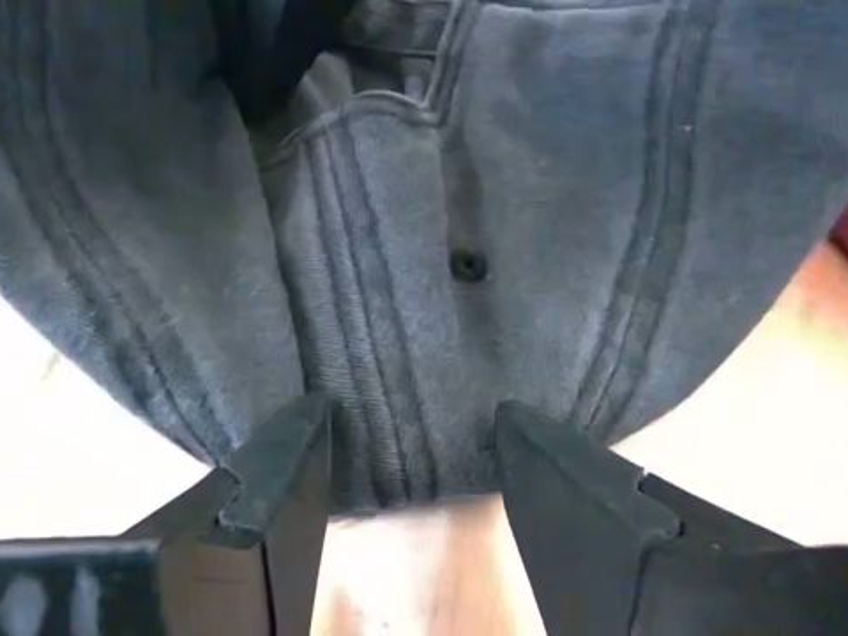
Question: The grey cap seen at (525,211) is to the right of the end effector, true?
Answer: yes

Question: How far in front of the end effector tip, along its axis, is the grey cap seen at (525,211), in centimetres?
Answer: 3.9

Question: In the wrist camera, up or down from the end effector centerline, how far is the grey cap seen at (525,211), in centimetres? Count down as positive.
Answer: -3.4

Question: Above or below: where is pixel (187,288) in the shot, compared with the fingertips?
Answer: above

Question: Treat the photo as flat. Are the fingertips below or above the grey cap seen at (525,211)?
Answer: below

